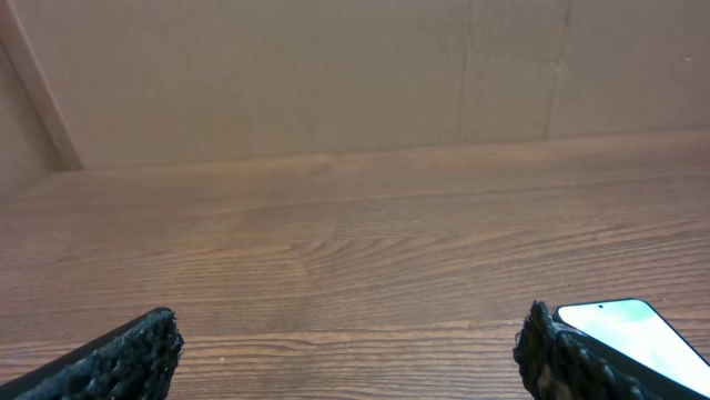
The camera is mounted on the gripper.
how far is it the surface at 381,212 to the surface at 566,157
About 307 millimetres.
What's the distance to the surface at 508,357 from the camera position?
Estimated at 262 millimetres.
How much more distant than the surface at 381,212 is the surface at 538,75?
by 114 millimetres
Which of these is closer to the viewer: the surface at 205,286 or the surface at 162,251?
The closer one is the surface at 205,286.
Length of the straight line joining the surface at 162,251 and the surface at 508,357?
My estimate is 365 millimetres.
What's the z-distance of the surface at 566,157 from the camera?
About 532 millimetres.
Distance of the surface at 495,78 relative to the surface at 538,75?
About 67 millimetres.
How far is the surface at 495,78 from where the picture was taken?
I'd estimate 556 millimetres.
